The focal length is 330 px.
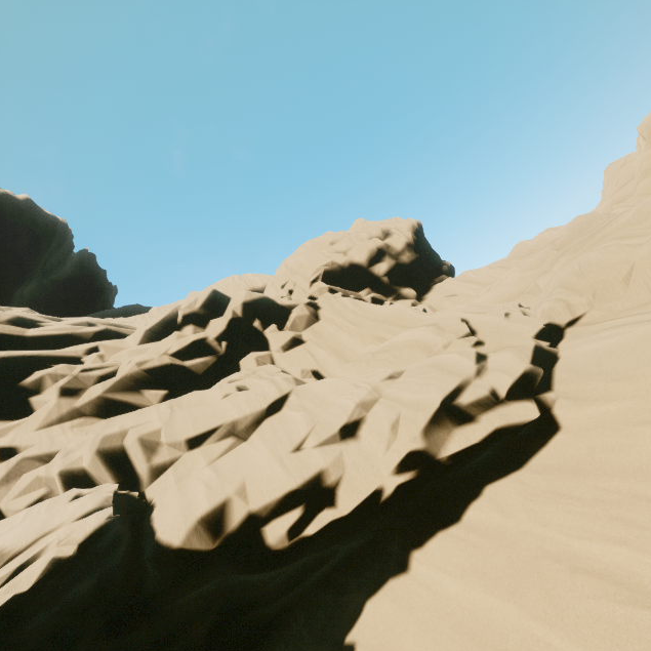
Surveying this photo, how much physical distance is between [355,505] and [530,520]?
3.39 m

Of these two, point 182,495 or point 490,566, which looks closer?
point 490,566

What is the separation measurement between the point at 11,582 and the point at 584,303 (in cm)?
1401

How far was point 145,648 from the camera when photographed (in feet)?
26.0

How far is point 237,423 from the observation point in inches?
373

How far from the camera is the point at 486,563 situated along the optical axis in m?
6.07

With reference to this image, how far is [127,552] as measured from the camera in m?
7.55

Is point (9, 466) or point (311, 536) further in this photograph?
point (9, 466)

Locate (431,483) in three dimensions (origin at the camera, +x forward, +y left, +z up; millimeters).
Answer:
(7652, -2466, -3688)

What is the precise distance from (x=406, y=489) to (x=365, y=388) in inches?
101

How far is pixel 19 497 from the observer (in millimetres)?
9361

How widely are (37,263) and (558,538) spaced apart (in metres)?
55.3

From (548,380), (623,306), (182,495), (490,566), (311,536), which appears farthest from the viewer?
(623,306)

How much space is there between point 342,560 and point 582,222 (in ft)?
54.2

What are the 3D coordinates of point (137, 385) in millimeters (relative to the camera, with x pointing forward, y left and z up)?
(13118, 7508, -2427)

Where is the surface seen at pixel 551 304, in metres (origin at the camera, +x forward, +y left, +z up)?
(10.21, -7.02, 0.63)

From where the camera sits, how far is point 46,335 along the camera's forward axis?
15598mm

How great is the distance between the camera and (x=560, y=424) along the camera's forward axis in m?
7.36

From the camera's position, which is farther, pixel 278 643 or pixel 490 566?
pixel 278 643

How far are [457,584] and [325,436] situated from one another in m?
3.80

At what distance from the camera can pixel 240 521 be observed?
7.08 m

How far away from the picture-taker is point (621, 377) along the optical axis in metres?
7.04

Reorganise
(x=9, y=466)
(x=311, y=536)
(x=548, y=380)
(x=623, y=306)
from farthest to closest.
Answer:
(x=9, y=466) → (x=623, y=306) → (x=548, y=380) → (x=311, y=536)
